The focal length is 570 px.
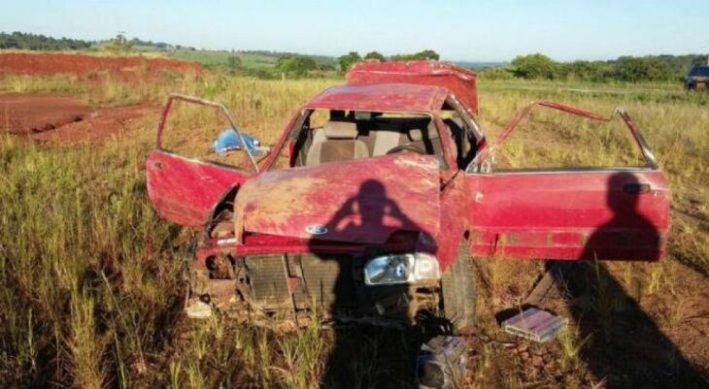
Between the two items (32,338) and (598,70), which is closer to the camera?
(32,338)

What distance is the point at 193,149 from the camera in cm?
1052

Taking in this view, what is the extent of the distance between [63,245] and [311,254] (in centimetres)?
210

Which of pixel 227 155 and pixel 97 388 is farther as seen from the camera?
pixel 227 155

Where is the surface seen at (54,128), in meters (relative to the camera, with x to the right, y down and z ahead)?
(-6.80, -1.50, 12.89)

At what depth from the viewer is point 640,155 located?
905cm

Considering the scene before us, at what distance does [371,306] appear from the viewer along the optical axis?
3.20m

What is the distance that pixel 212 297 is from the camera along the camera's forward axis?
3510 millimetres

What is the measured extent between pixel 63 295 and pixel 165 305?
65 cm

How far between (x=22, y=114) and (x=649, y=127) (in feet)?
50.3

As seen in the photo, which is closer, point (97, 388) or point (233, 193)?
point (97, 388)

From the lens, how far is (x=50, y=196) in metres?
5.39

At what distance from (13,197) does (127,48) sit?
42.1m

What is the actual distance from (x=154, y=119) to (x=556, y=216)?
12.0m

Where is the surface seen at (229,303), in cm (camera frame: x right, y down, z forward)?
(-77, 67, 350)

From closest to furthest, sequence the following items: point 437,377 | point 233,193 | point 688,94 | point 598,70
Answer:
point 437,377
point 233,193
point 688,94
point 598,70

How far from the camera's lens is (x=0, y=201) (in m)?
5.37

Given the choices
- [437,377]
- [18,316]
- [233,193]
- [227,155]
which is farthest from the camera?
[227,155]

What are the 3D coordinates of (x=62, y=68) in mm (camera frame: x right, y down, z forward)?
(-18423, -7970, 35875)

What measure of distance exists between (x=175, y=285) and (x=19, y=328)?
1072 mm

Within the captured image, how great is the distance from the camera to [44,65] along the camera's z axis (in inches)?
1420

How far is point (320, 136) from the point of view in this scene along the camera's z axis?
16.4 ft

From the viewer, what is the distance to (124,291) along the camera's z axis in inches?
157
